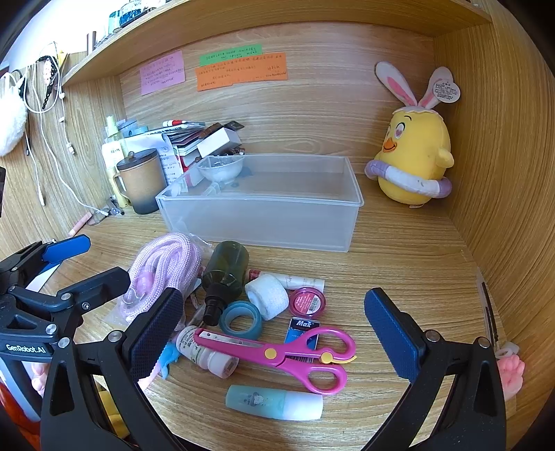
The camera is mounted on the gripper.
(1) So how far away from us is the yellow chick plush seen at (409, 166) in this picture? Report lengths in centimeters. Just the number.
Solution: 26.3
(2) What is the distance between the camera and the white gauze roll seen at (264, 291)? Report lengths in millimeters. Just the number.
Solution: 178
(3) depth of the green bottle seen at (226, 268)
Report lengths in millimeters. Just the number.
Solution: 198
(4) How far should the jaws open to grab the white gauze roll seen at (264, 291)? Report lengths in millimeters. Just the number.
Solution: 30
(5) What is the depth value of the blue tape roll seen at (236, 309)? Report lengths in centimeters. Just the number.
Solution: 18.7
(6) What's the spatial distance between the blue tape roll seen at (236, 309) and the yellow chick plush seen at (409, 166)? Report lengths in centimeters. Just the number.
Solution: 30.0
